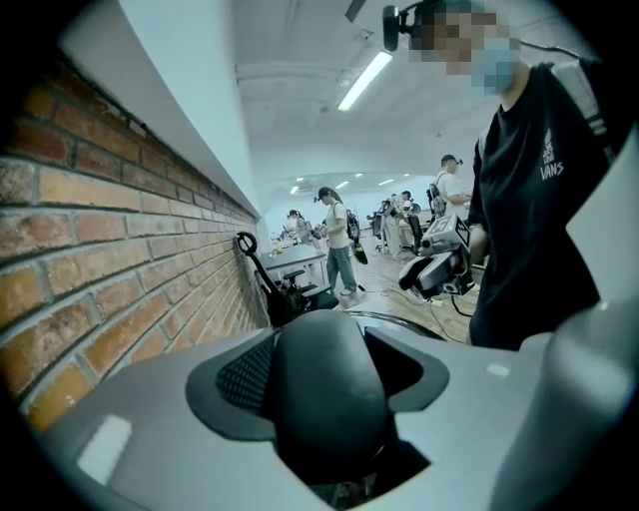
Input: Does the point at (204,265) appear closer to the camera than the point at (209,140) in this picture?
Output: no
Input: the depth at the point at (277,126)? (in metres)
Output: 2.32 meters
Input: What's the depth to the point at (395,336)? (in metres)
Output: 0.08 meters
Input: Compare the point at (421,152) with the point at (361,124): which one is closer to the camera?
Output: the point at (361,124)
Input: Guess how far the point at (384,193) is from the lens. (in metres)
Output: 5.19 meters
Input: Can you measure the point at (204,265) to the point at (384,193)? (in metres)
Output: 6.03 meters
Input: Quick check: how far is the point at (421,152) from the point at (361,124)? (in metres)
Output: 1.81 meters
